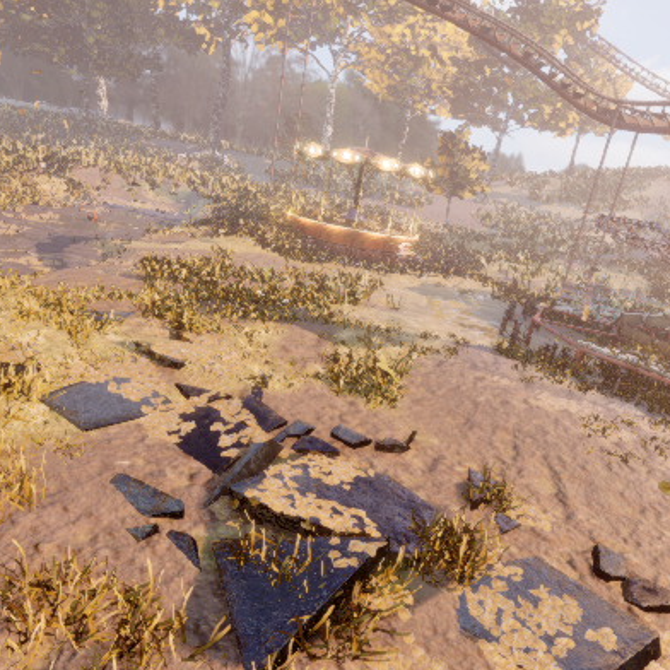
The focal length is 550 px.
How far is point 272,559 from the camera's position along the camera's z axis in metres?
5.26

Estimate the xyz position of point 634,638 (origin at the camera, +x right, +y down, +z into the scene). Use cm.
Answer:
(305, 308, 503)

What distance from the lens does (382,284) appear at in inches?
889

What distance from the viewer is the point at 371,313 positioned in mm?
17190

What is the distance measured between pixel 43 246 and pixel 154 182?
23.8 metres

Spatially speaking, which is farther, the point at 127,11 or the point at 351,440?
the point at 127,11

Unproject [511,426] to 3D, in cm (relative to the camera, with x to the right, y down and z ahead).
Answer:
(337, 177, 1002)

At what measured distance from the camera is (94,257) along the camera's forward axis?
2077 centimetres

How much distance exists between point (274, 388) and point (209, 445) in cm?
277

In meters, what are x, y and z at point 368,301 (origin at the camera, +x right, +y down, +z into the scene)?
(1.12, -0.96, 17.64)

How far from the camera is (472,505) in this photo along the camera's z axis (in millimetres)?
7246

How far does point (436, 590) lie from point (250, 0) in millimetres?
66852

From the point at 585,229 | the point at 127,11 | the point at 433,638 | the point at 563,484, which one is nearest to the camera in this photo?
the point at 433,638

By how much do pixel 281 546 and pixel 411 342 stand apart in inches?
386

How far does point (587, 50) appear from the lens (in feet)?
217

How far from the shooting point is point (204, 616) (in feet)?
16.0

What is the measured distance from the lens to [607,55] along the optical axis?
220ft

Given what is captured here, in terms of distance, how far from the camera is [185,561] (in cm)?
557

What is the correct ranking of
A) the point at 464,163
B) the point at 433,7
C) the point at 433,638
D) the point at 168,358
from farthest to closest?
the point at 464,163
the point at 433,7
the point at 168,358
the point at 433,638

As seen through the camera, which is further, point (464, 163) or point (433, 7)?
point (464, 163)

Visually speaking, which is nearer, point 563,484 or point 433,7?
point 563,484

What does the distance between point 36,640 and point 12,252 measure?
1795 centimetres

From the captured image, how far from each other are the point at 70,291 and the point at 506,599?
11959mm
